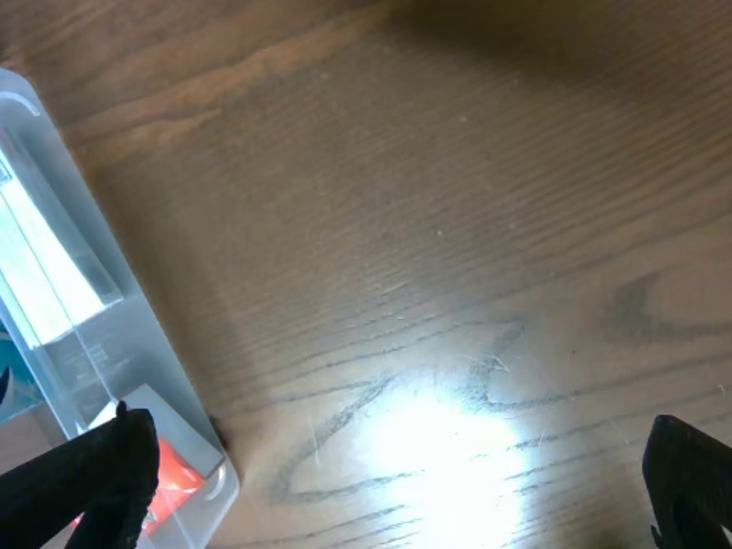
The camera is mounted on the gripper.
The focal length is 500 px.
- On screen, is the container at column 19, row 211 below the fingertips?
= No.
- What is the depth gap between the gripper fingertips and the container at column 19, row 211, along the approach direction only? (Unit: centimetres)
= 19
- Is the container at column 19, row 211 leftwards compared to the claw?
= Yes.
